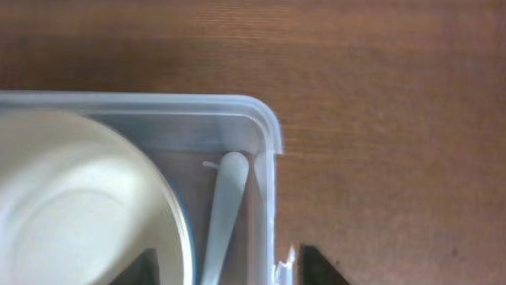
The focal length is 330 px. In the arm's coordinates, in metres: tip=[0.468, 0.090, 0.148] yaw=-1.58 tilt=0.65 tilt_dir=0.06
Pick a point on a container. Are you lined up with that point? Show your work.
Container: at (185, 127)
Going straight down, the gripper lands at: (231, 237)
Gap right in the picture ≈ -0.028 m
Gap up in the picture ≈ 0.069 m
Picture right, in the arm's axes = (cos(yaw), sin(yaw)) = (cos(-1.58), sin(-1.58)) = (-0.009, -1.000)
Picture up, in the arm's axes = (-sin(yaw), cos(yaw)) = (1.000, -0.009)
Move = gap right × picture right + gap up × picture up = -0.028 × (-0.009, -1.000) + 0.069 × (1.000, -0.009) = (0.069, 0.027) m
New position = tip + move = (0.468, 0.090) + (0.069, 0.027) = (0.537, 0.117) m
Distance to move = √(0.069² + 0.027²) = 0.074 m
Lined up (within 0.02 m)? 0.074 ≥ 0.02, so no
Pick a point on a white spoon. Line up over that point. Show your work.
White spoon: at (233, 169)
Going straight down, the gripper lands at: (231, 237)
Gap right in the picture ≈ 0.002 m
Gap up in the picture ≈ 0.050 m
Picture right, in the arm's axes = (cos(yaw), sin(yaw)) = (cos(-1.58), sin(-1.58)) = (-0.009, -1.000)
Picture up, in the arm's axes = (-sin(yaw), cos(yaw)) = (1.000, -0.009)
Move = gap right × picture right + gap up × picture up = 0.002 × (-0.009, -1.000) + 0.050 × (1.000, -0.009) = (0.050, -0.002) m
New position = tip + move = (0.468, 0.090) + (0.050, -0.002) = (0.518, 0.088) m
Distance to move = √(0.050² + (-0.002)²) = 0.050 m
Lined up before the move (within 0.02 m)? 0.050 ≥ 0.02, so no
